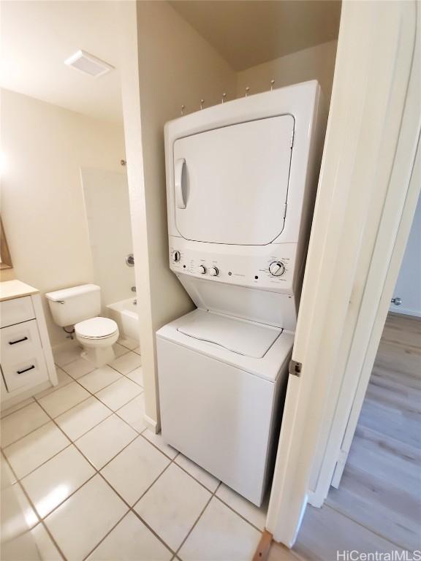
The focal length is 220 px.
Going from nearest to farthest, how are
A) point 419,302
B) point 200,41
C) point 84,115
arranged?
1. point 200,41
2. point 84,115
3. point 419,302

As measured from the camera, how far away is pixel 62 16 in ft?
3.59

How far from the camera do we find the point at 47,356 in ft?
6.03

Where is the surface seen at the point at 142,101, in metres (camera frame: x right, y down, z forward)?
(-0.31, -0.82, 1.01)

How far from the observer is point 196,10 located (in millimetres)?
1083

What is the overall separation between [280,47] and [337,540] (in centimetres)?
261

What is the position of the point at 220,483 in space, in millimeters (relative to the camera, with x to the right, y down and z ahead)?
(55, 1136, 1234)

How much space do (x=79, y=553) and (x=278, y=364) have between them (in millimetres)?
1218

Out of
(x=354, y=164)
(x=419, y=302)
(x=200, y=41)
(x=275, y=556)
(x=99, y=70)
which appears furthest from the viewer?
(x=419, y=302)

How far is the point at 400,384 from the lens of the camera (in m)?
2.01

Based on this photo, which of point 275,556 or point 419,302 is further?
point 419,302

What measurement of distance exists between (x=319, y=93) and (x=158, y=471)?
195cm

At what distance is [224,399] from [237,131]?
3.78 ft

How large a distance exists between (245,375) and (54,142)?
254 cm

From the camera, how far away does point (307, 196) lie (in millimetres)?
822

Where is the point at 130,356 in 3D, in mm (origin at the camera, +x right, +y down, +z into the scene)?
(-857, 818, 2359)

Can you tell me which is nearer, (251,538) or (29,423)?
(251,538)

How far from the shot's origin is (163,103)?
3.64ft

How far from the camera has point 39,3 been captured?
102 cm

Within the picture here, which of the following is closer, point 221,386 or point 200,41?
point 221,386

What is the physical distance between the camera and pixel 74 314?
2195mm

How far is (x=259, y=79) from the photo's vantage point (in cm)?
151

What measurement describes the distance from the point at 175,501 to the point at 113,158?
2976 millimetres
